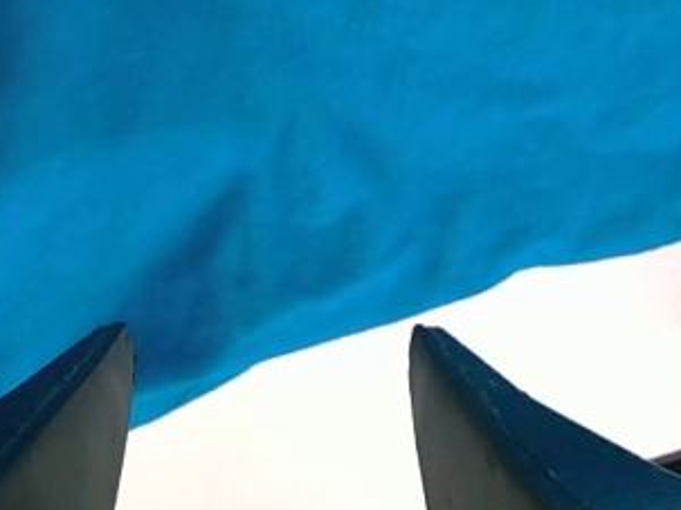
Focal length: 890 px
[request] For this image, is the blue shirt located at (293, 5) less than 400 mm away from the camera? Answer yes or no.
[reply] Yes
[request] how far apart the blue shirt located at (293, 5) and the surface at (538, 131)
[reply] 84 mm
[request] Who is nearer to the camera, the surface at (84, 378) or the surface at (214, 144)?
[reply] The surface at (84, 378)
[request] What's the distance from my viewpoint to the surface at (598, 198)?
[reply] 263 mm
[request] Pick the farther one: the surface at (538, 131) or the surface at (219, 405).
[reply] The surface at (219, 405)
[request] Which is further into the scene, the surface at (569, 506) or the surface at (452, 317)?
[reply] The surface at (452, 317)
